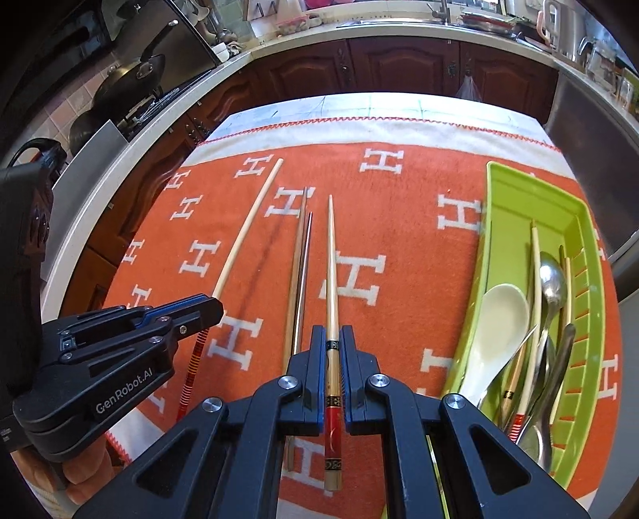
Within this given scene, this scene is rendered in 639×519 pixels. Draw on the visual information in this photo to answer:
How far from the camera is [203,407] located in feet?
0.201

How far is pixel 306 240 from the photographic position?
263 millimetres

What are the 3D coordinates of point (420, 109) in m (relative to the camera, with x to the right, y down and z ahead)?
(0.172, -0.316, 0.372)

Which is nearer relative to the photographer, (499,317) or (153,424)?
(499,317)

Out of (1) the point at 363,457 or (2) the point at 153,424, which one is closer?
(1) the point at 363,457

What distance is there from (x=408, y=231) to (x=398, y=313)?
9.1 centimetres

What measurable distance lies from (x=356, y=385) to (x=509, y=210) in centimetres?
27.2

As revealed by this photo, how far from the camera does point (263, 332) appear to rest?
22.8 cm

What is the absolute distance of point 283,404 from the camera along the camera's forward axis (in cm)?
7.2

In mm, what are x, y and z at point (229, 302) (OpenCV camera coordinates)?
(-113, 33, 253)

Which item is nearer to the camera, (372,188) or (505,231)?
(505,231)

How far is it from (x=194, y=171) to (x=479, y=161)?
0.526 metres

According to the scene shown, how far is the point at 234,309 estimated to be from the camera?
0.247 m

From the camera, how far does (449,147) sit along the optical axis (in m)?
0.300

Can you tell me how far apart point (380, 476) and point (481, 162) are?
39.2 cm

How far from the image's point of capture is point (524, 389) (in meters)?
0.132

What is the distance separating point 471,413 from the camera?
58mm

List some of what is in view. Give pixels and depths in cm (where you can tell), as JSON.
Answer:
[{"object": "white ceramic spoon", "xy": [499, 319], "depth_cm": 15.9}, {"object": "green utensil tray", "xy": [519, 187], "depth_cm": 20.0}, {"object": "metal spoon", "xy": [552, 279]}, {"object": "brown wooden chopstick", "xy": [295, 272], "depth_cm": 25.0}]
